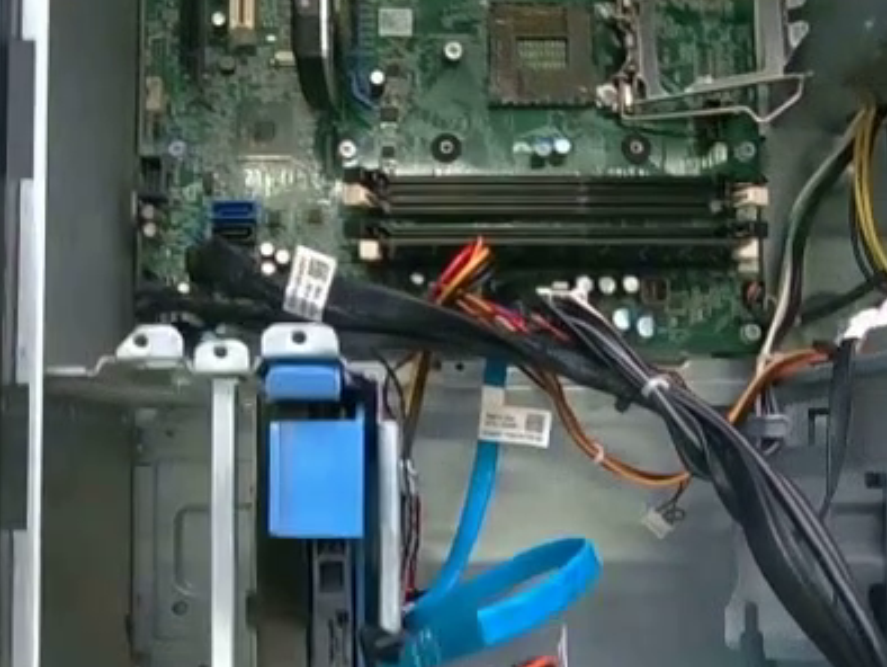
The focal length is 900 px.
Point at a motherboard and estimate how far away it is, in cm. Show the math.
Location: (413, 55)
Endpoints: (142, 96), (786, 107)
Size in pixels = √((786 − 142)² + (107 − 96)²) = 644 px
Physical size ≈ 24.7 cm
Depth = focal length × physical size / size in pixels = 900 × 24.7 / 644 = 34.5 cm
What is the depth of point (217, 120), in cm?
35.0
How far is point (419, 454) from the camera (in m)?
0.357
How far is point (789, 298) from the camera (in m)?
0.346
